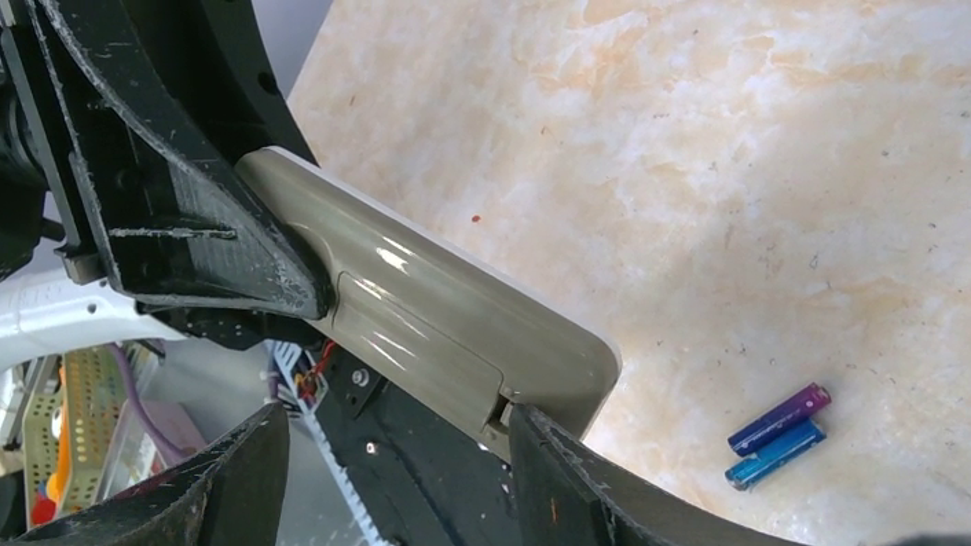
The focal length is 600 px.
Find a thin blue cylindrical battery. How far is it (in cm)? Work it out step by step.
Pixel: (802, 436)
Endpoints: (731, 483), (816, 427)
Size in the image = √((816 - 731)² + (483 - 427)²) = 102 px
True size ≈ 4.1 cm
Depth = focal length × true size / size in the image = 600 × 4.1 / 102 = 24.1 cm
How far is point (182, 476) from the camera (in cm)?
9.7
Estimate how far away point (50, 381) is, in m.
1.04
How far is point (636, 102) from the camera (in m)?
0.33
